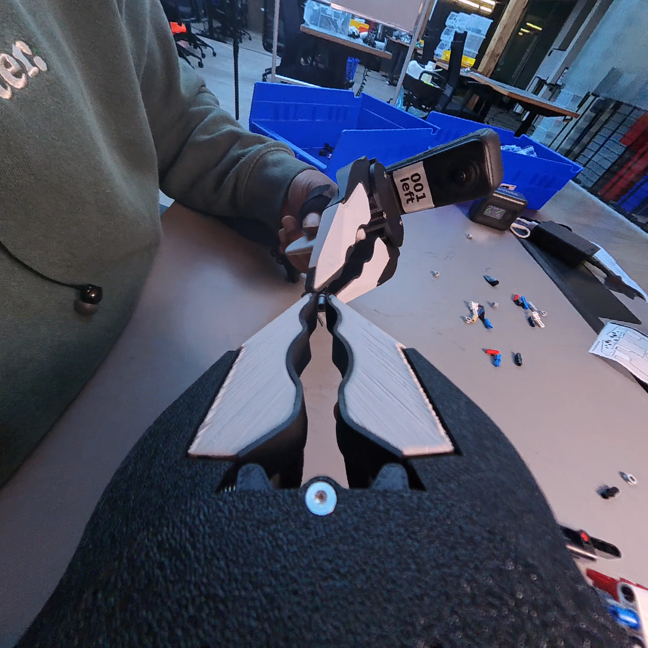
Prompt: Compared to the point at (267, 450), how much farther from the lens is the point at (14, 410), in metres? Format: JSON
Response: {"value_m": 0.081}

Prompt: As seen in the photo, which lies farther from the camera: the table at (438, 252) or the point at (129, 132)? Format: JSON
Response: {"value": "table at (438, 252)"}

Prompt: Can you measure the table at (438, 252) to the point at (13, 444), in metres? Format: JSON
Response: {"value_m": 0.474}

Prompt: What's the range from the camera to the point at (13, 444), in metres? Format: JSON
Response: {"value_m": 0.149}

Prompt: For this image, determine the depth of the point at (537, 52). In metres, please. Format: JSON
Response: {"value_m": 4.861}

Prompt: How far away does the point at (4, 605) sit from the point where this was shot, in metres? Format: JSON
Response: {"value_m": 0.123}

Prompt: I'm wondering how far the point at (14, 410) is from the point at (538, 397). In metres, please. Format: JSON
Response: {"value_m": 0.401}

